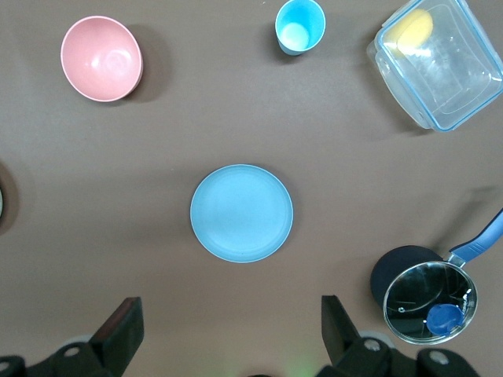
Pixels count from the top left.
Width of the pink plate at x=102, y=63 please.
13.7 cm wide.
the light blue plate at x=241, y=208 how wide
Just about 20.1 cm.
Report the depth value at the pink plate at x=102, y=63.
54.6 cm from the camera.
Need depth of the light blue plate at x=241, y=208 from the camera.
Approximately 60.7 cm.
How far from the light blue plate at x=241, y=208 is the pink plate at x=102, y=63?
I'd say 37.0 cm.
